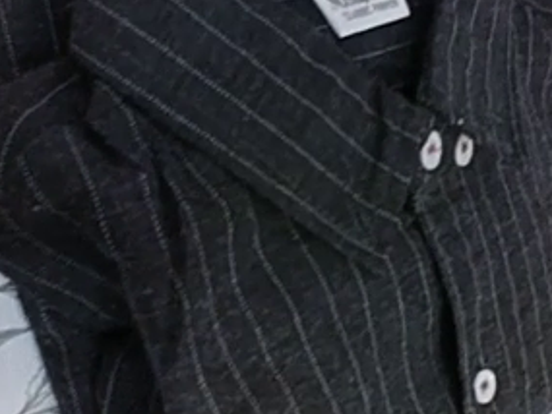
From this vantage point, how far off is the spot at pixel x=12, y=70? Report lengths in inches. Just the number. 5.9
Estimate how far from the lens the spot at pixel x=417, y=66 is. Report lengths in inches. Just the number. 7.8
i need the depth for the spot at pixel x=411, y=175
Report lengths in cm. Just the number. 18.0
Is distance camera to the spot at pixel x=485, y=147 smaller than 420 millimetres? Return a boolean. true
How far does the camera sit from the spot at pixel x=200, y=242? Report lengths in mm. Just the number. 144
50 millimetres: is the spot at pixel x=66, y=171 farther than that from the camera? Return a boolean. true
